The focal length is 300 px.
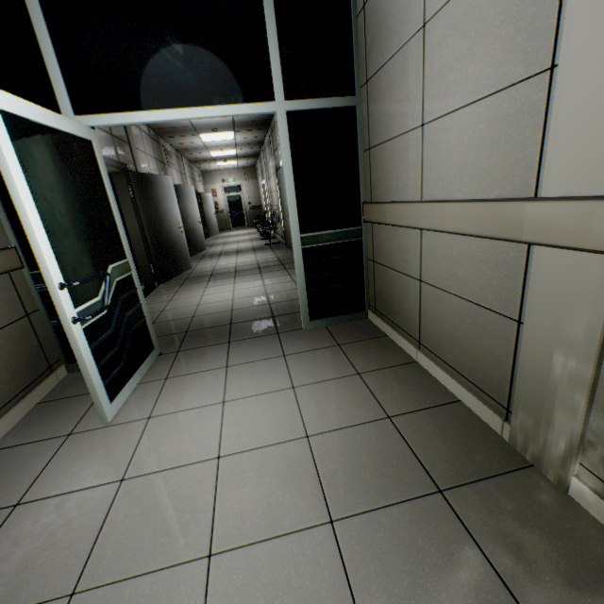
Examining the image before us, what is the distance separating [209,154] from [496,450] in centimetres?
1284

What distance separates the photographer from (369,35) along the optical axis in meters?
2.26

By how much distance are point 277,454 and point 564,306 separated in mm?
1468

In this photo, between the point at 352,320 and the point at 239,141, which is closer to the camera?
the point at 352,320

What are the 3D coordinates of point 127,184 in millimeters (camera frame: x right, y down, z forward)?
(-3000, -2024, 5203)

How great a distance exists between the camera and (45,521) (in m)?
1.42

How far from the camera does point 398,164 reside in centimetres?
216

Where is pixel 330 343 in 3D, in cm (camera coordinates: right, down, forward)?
(27, 38, 279)

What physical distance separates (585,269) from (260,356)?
87.8 inches

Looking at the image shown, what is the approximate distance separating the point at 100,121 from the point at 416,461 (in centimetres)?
312

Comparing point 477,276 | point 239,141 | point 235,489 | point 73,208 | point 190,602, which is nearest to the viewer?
point 190,602

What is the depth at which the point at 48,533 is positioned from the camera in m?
1.36

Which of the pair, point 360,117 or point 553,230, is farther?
point 360,117

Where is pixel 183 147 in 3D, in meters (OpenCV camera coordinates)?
(-3.89, -5.06, 9.91)

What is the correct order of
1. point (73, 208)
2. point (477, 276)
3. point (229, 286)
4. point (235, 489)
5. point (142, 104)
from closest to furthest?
point (235, 489), point (477, 276), point (73, 208), point (142, 104), point (229, 286)

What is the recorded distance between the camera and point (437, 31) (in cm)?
157

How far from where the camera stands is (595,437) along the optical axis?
114cm

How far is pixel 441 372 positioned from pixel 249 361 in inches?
59.8

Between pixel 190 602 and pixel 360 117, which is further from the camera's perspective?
pixel 360 117

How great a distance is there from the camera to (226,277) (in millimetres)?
5879

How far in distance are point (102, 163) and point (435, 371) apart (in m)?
2.99

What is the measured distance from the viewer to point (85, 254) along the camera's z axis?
2062mm

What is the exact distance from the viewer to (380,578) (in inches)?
41.8
